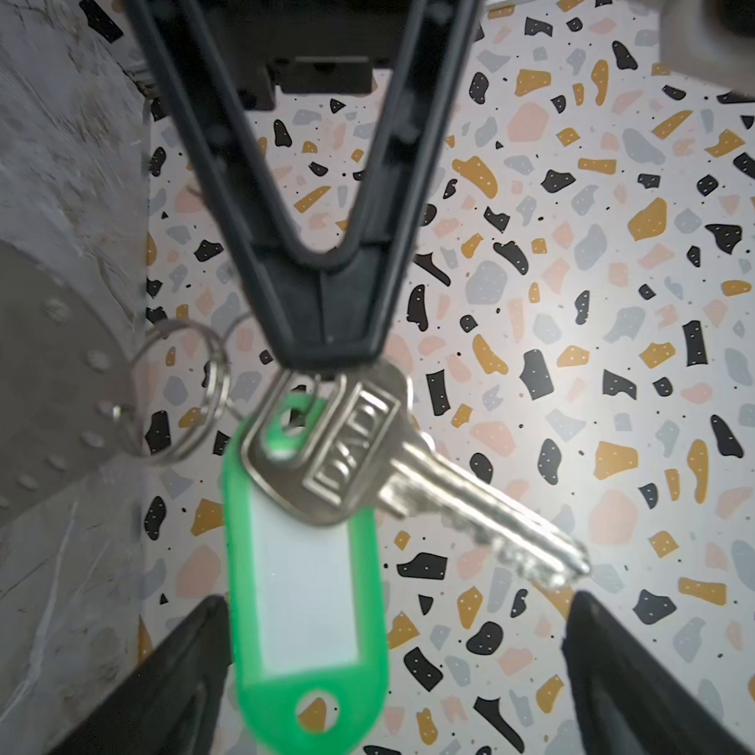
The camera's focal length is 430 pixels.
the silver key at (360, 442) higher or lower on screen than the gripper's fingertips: higher
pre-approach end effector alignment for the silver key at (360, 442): left 5 mm and up 50 mm
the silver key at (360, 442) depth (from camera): 64 mm
